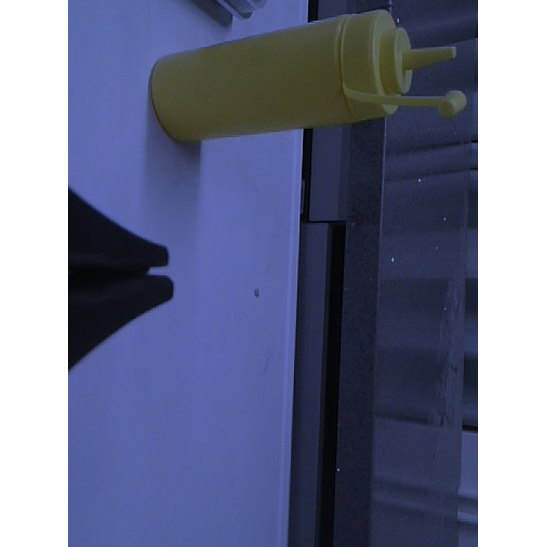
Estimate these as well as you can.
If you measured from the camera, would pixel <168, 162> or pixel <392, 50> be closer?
pixel <392, 50>
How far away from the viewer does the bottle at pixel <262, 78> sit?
about 13.0 inches
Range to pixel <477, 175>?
about 43.3 inches
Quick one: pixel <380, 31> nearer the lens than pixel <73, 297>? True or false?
false
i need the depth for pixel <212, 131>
about 14.8 inches
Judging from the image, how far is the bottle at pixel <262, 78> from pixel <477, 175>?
about 34.8 inches
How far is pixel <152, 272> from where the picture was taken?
about 11.6 inches
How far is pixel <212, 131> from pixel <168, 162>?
about 1.7 inches
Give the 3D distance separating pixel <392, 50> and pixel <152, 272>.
about 7.2 inches
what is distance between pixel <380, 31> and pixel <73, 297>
about 11.3 inches
